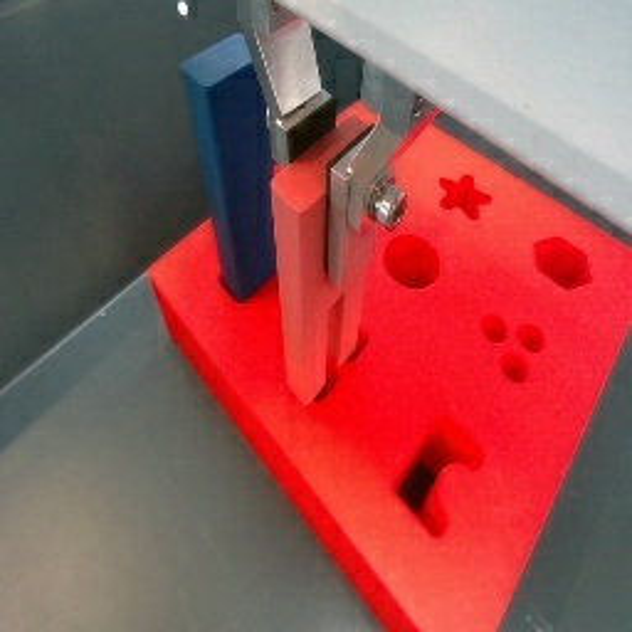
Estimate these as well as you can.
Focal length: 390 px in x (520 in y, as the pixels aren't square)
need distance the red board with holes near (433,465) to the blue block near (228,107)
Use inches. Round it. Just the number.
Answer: 7
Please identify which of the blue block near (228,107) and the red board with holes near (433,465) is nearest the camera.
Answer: blue block
